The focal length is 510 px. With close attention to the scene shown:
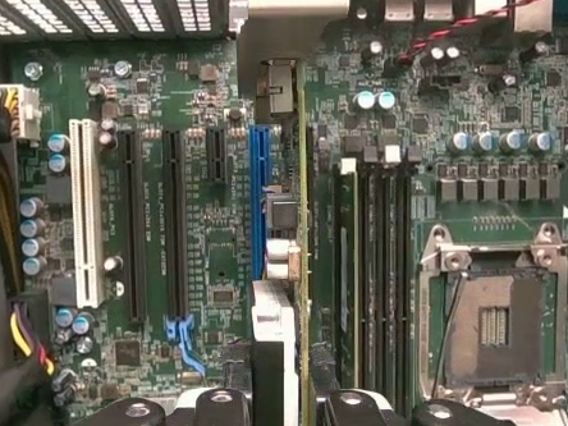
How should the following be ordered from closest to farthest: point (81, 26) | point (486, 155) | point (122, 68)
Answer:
point (81, 26), point (122, 68), point (486, 155)

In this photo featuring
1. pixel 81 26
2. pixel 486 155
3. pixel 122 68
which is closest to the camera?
pixel 81 26

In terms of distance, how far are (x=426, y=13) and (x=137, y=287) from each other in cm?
18.3

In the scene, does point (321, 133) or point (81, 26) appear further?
point (321, 133)

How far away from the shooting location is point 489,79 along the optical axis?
25.2 cm

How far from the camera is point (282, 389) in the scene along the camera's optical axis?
4.92 inches

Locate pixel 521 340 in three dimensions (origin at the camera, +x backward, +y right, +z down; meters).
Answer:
(-0.262, 0.119, 0.064)

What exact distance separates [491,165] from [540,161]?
0.082 ft

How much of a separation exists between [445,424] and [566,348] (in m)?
0.20

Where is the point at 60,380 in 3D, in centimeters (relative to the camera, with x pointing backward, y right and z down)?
(-23.0, -10.5, 7.9)

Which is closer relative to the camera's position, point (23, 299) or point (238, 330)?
point (23, 299)

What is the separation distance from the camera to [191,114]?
0.24 m

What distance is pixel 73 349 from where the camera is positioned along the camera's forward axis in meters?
0.24

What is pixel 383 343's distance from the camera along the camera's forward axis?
25.2 centimetres

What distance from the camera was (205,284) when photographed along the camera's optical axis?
243mm

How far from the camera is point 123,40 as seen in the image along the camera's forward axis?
0.23 meters

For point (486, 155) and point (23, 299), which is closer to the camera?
point (23, 299)

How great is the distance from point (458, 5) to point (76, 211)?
0.20 meters

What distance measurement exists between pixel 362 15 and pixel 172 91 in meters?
0.10

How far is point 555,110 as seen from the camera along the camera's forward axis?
0.26 meters

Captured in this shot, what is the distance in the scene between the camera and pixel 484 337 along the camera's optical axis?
260mm

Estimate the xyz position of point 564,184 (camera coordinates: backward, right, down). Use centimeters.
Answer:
(-26.0, 13.9, -1.4)

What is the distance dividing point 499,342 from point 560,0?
6.59 inches
